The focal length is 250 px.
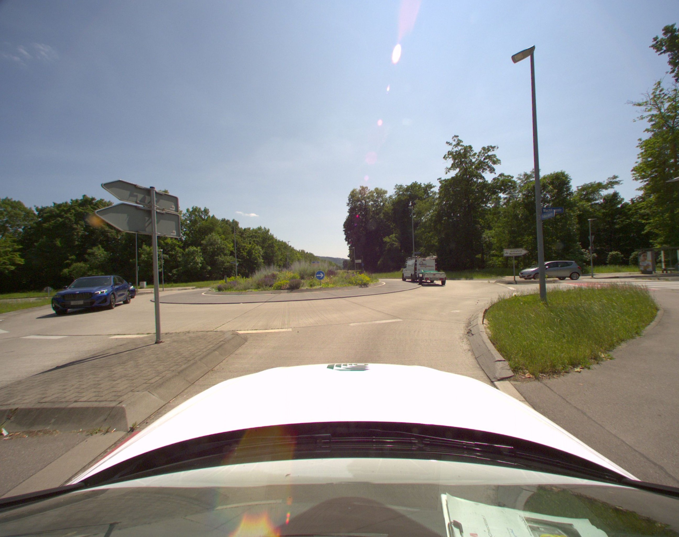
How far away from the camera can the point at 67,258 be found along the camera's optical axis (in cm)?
4531

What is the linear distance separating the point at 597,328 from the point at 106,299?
1709cm

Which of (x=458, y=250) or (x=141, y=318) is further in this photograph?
(x=458, y=250)

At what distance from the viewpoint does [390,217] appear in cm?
6152

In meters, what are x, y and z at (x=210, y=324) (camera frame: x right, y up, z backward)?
(-3.80, -1.62, -7.23)

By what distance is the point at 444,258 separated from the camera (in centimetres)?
4044

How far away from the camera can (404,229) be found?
201 ft

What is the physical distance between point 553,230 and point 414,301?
2986 centimetres

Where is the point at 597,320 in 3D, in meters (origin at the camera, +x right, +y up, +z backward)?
(4.65, -0.96, -4.66)

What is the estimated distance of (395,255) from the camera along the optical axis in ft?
180

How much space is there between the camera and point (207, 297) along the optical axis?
14.3m

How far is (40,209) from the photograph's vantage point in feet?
166

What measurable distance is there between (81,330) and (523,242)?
41594mm

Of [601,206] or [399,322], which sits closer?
[399,322]

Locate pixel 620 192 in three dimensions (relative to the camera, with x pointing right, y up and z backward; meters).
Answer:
(43.77, 11.66, -40.18)

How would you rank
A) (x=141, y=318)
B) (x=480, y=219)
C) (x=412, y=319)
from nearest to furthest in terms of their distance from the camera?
(x=412, y=319) → (x=141, y=318) → (x=480, y=219)

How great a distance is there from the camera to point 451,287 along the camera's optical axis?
15.9 meters

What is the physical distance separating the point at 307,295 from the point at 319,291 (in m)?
1.57

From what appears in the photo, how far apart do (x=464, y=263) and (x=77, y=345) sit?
3962 centimetres

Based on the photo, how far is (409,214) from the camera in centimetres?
6137

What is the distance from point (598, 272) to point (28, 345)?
4071 centimetres

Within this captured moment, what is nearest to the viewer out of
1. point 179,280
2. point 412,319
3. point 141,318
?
point 412,319

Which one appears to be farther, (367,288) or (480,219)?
(480,219)
